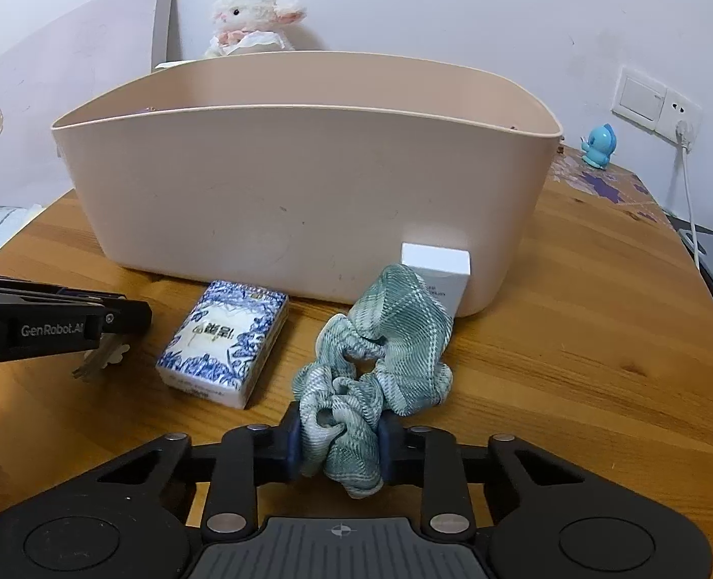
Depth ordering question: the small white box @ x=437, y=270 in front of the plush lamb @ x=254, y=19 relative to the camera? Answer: yes
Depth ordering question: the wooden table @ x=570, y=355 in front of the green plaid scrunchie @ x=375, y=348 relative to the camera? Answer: no
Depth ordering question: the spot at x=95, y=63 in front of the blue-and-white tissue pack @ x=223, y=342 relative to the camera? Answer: no
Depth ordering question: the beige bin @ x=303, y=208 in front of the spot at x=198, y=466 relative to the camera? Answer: no
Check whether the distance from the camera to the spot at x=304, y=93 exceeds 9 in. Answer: yes
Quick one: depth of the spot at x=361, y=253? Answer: 18.1 cm
